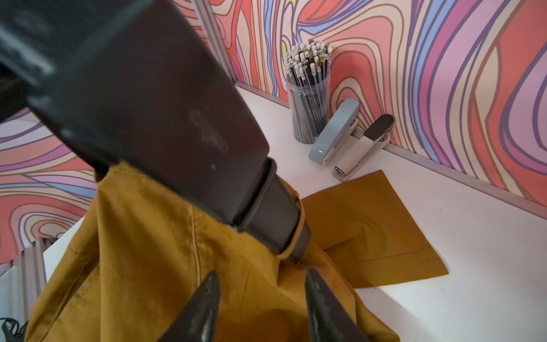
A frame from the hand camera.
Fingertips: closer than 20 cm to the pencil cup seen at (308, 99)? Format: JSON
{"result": false}
